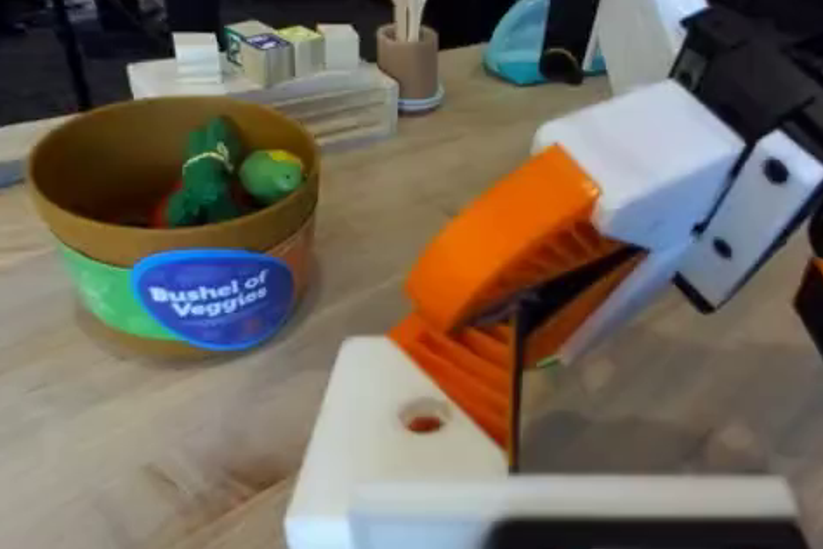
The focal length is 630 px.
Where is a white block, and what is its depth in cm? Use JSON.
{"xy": [341, 35], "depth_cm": 54.7}
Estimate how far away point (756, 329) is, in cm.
44.7
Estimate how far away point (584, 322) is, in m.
0.219
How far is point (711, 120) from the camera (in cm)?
17.8
